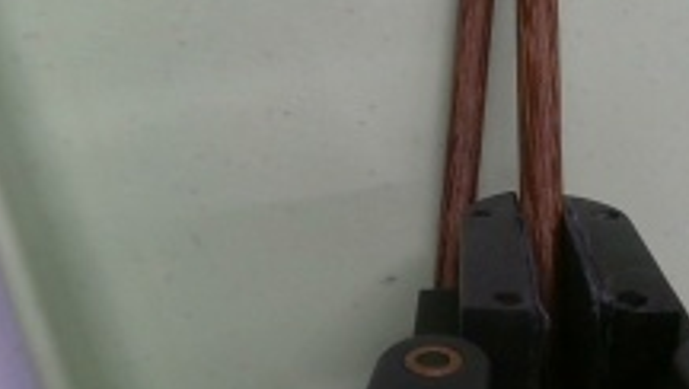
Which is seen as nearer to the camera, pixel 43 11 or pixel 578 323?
pixel 578 323

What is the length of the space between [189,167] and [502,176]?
0.146ft

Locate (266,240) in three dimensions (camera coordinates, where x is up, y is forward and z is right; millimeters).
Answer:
(-7, 103, -11)

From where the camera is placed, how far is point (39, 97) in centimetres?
10.2

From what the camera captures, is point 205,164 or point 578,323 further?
point 205,164

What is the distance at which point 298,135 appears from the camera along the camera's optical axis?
0.107 m

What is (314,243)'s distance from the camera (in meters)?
0.104

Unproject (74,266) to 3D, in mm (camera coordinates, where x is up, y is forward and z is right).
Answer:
(-10, 97, -34)

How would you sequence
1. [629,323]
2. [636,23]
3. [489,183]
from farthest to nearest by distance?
[636,23]
[489,183]
[629,323]

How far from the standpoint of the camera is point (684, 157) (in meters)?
0.119

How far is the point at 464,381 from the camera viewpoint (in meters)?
0.066

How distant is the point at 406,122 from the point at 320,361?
0.129ft

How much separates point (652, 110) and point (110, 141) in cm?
8.9

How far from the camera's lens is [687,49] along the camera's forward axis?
0.407 feet

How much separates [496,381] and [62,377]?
58mm

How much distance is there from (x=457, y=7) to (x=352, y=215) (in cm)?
4.0

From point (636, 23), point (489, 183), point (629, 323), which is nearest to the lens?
point (629, 323)

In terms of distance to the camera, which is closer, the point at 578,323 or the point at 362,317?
the point at 578,323

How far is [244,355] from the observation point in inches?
3.89

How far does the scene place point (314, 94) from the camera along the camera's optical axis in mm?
109

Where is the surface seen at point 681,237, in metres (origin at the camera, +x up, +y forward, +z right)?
(-0.007, 0.115, 0.060)

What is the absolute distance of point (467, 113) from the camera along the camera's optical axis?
109mm

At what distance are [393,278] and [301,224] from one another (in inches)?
0.62
